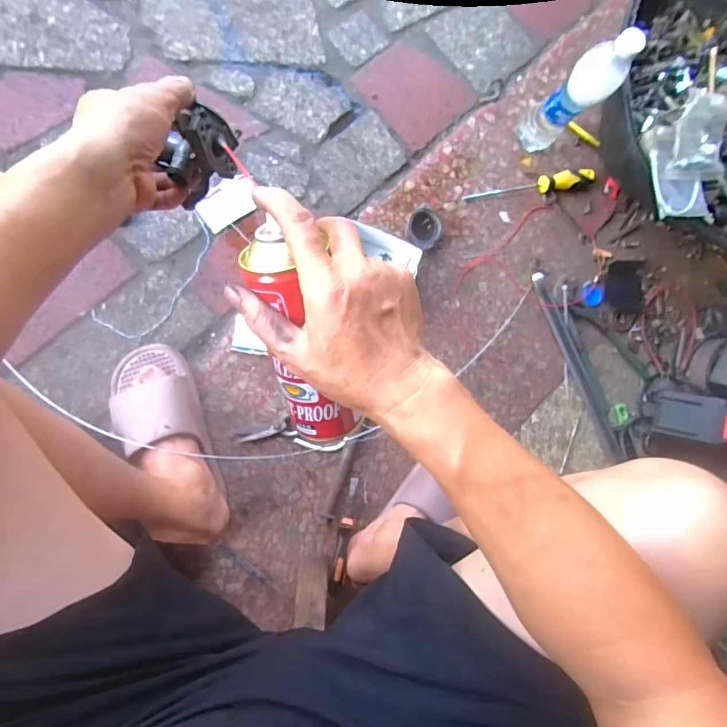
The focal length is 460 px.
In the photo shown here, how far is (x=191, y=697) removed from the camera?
0.329 meters

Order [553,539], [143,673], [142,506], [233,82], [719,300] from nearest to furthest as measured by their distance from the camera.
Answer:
[553,539], [143,673], [142,506], [233,82], [719,300]

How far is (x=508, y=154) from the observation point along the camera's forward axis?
776mm

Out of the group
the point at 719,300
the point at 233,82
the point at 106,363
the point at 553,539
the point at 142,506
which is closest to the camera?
the point at 553,539

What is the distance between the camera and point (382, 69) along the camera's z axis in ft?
2.476

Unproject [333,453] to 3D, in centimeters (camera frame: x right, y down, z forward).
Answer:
(-4.4, 13.5, 68.6)

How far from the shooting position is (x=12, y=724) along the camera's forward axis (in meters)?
0.283

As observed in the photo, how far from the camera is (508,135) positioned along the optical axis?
777 mm

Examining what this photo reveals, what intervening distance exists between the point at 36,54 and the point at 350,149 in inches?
18.35

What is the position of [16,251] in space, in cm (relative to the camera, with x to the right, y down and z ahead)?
(-18.7, -6.0, 24.6)

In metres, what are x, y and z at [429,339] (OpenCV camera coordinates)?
(0.105, -0.039, 0.729)

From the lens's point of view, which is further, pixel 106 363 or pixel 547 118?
pixel 547 118

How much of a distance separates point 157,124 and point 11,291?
149 millimetres

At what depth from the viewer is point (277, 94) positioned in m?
0.717

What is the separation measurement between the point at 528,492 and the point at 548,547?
0.100 ft

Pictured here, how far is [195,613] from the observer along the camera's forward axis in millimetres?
399

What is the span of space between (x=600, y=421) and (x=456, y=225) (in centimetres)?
41.2

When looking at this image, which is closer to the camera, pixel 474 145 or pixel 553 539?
pixel 553 539

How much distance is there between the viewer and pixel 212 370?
2.149ft

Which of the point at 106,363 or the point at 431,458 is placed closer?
the point at 431,458

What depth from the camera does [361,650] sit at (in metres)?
0.377

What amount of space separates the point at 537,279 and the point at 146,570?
2.264ft

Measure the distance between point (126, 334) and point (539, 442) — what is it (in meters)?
0.656
